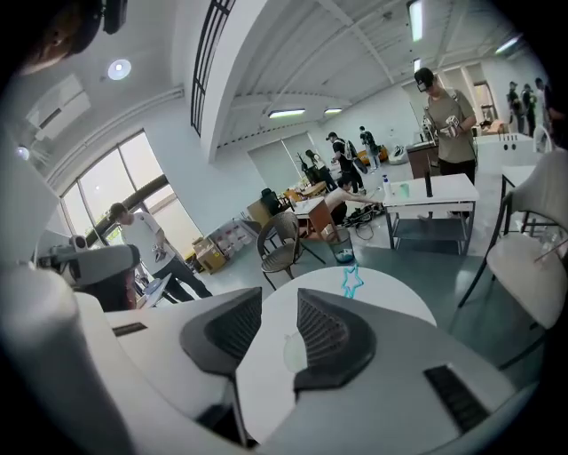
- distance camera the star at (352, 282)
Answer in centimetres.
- About 37 cm.
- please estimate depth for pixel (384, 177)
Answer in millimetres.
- Estimated at 828 mm.
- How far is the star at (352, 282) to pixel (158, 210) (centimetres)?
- Around 455 cm.
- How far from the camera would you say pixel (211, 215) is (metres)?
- 3.53 m.
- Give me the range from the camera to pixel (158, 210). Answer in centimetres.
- Approximately 296 cm.
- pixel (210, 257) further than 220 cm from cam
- yes
